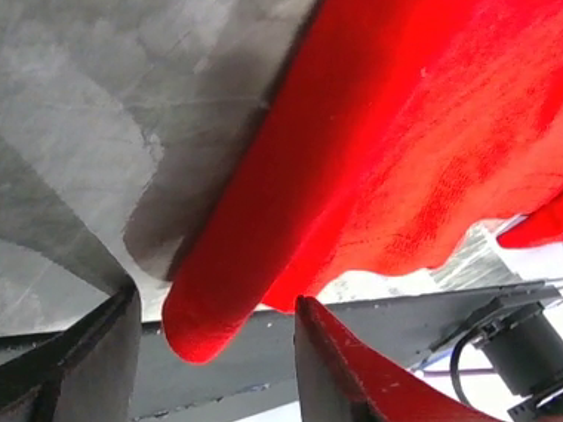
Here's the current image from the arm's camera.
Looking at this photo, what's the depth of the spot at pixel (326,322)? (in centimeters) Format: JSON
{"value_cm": 12.1}
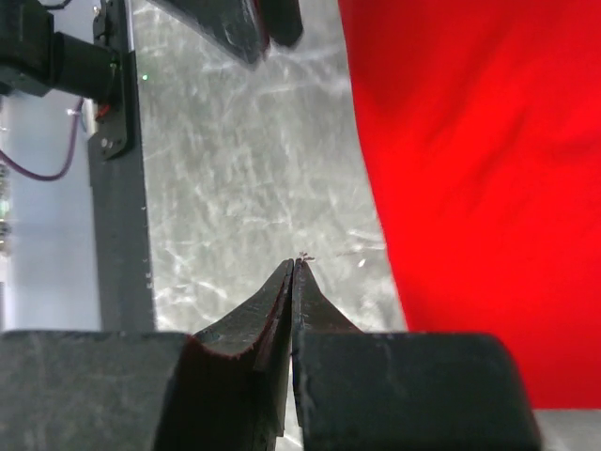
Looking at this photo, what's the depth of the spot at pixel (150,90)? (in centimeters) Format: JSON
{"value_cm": 41.1}
